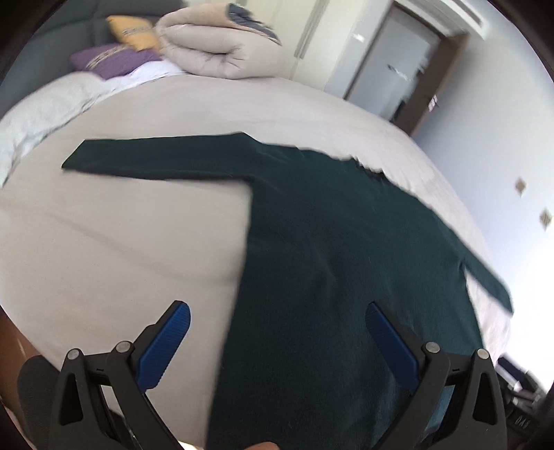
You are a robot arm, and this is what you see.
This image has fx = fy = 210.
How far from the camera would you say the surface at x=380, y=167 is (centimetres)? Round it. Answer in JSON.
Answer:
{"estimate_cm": 50}
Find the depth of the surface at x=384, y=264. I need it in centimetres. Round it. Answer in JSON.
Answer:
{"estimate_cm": 25}
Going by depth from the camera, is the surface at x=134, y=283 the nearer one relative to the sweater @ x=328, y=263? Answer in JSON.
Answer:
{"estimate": true}
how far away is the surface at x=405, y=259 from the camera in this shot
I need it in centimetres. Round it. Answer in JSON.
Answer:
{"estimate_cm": 27}
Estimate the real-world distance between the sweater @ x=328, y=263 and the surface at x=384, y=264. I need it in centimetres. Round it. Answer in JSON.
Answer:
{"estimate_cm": 9}
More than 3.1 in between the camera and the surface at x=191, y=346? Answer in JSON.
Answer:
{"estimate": true}
